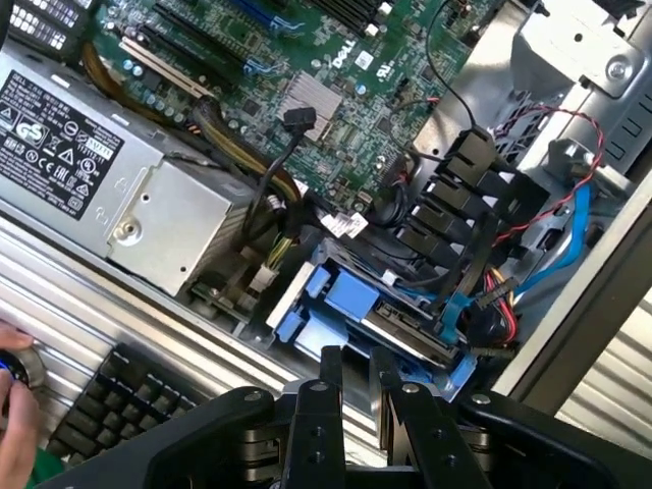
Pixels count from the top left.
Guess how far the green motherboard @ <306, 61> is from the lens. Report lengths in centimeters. 34.8 cm
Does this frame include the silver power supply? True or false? true
